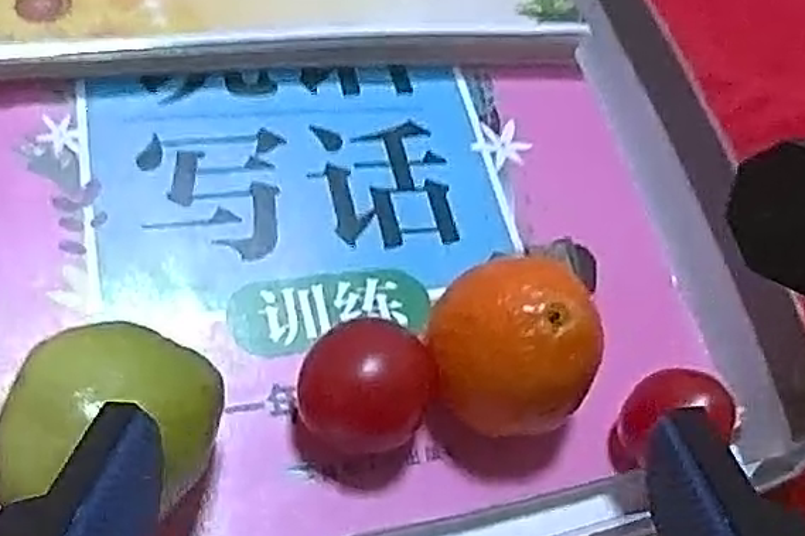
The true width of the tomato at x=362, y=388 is 1.2 inches.
